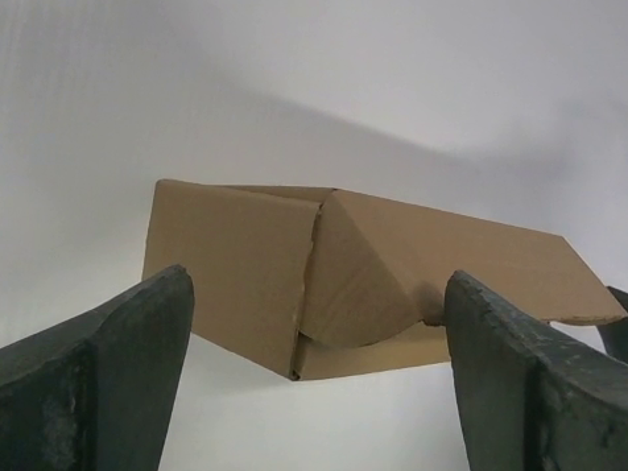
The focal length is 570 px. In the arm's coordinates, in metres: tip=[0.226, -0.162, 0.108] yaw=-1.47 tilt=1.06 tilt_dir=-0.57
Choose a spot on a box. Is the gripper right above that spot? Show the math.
Box: at (322, 265)
Where the gripper would land: (271, 266)
Gap right in the image ≈ 0.007 m
Gap up in the image ≈ 0.001 m
Image right, in the arm's axes = (cos(yaw), sin(yaw)) = (cos(-1.47), sin(-1.47)) = (0.101, -0.995)
Image up, in the arm's axes = (-sin(yaw), cos(yaw)) = (0.995, 0.101)
Move = gap right × image right + gap up × image up = 0.007 × (0.101, -0.995) + 0.001 × (0.995, 0.101) = (0.002, -0.007) m
Goal = tip + move = (0.226, -0.162) + (0.002, -0.007) = (0.228, -0.169) m
Length of the move = √(0.002² + (-0.007)²) = 0.007 m
Lined up (within 0.02 m)? 0.007 < 0.02, so yes
